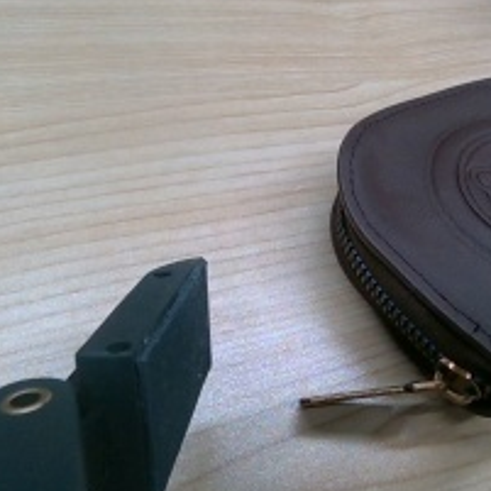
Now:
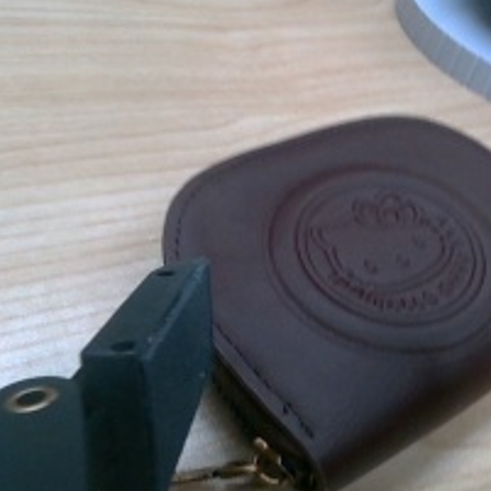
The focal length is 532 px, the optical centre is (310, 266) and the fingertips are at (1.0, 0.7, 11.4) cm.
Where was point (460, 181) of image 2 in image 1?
out of view
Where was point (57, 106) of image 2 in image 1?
[193, 69]
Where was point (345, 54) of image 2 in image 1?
[447, 25]
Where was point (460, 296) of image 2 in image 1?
out of view
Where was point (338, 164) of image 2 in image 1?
[482, 117]
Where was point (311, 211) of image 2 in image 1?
[466, 157]
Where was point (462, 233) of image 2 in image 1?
out of view
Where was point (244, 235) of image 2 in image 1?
[409, 177]
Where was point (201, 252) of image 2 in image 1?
[373, 192]
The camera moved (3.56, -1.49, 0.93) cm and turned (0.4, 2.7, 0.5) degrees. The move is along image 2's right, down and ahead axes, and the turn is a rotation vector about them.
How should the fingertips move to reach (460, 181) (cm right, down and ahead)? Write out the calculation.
In image 1: out of view, so can't triangulate
Depth by eye: about 15.5 cm
Right of the camera = (x - centre x) * depth / focal length = (460 - 310) * 15.5 / 532 = 4.4 cm
Down from the camera = (y - centre y) * depth / focal length = (181 - 266) * 15.5 / 532 = -2.5 cm
Offset = (right, down, depth) - fingertips = (4.4, -2.5, 15.5) - (1.0, 0.7, 11.4) = (3.4, -3.2, 4.1) cm
If I closed now, would that point be between the fingertips? no
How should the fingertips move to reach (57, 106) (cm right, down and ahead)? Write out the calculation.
In image 1: (193, 69)
Lens distortion: small
Corrected for the turn = (193, 69) rotated by (-0.4, -2.7, -0.5) degrees = (165, 72)
Shift in x = 165 - 57 = 108 px
Pixels from centre = 165 - 310 = -145 px
Depth = (focal length * move right - pixels from centre * move ahead) / shift = (532 * 3.56 - (-145) * 0.93) / 108 = (1893.92 - (-134.85)) / 108 = 2028.77 / 108 = 18.8 cm
Right of the camera = (x - centre x) * depth / focal length = (57 - 310) * 18.8 / 532 = -8.9 cm
Down from the camera = (y - centre y) * depth / focal length = (106 - 266) * 18.8 / 532 = -5.7 cm
Offset = (right, down, depth) - fingertips = (-8.9, -5.7, 18.8) - (1.0, 0.7, 11.4) = (-9.9, -6.4, 7.4) cm
If I closed now, would that point be between the fingertips? no
